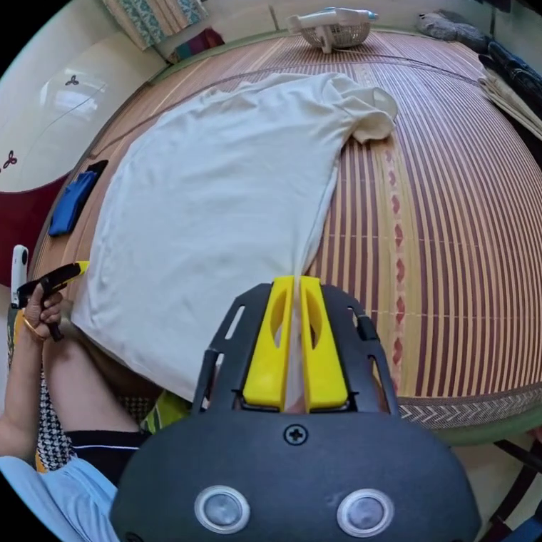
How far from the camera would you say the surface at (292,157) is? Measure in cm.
25.3
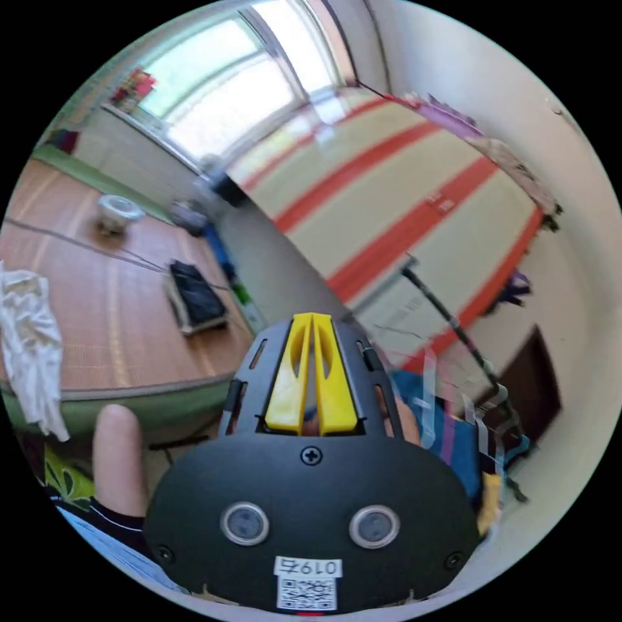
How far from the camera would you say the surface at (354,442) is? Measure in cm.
4.6
